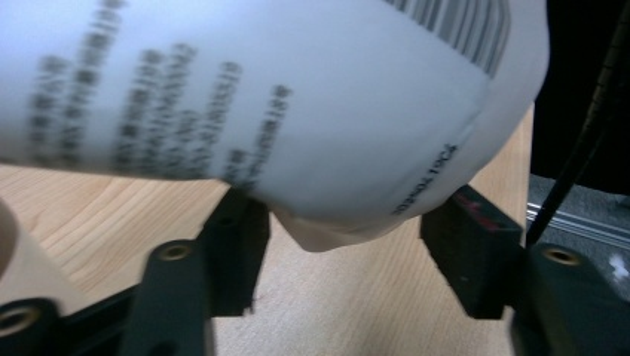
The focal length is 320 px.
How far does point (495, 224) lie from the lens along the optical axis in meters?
0.07

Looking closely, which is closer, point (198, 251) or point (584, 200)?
point (198, 251)

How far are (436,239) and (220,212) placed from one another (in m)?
0.06

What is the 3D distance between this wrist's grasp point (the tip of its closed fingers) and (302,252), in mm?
69

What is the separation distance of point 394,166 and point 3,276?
9.1cm

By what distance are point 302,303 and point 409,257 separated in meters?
0.06

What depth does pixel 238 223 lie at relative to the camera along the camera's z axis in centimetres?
7.0

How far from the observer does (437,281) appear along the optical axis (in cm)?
15.6

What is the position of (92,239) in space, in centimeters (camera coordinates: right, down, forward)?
(-12.8, 3.5, 18.4)

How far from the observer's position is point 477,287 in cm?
7.5

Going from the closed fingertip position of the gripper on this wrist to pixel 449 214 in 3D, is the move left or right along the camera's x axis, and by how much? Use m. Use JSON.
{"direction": "right", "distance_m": 0.025}

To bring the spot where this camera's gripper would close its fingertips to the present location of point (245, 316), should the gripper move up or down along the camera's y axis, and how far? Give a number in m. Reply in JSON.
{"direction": "down", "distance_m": 0.055}

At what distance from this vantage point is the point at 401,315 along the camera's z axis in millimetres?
143

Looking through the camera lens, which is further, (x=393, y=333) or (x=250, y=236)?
(x=393, y=333)

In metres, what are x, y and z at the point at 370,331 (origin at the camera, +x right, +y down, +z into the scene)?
(0.024, 0.066, 0.138)

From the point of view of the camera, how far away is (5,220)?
0.08 meters

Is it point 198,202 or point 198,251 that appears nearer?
point 198,251

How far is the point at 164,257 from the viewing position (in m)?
0.06

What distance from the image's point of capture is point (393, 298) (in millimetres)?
149

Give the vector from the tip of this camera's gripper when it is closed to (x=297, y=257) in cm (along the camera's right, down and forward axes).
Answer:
(-1.9, 3.4, 5.7)

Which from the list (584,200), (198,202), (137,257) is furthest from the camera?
(584,200)

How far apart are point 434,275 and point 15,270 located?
0.16 m

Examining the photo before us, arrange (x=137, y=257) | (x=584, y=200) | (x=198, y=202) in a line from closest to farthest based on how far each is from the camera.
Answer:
1. (x=137, y=257)
2. (x=198, y=202)
3. (x=584, y=200)

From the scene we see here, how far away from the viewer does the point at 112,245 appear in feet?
0.59

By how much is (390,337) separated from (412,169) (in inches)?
3.95

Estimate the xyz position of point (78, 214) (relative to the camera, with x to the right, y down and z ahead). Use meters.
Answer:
(-0.149, 0.023, 0.201)

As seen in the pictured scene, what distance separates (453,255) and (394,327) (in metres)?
0.07
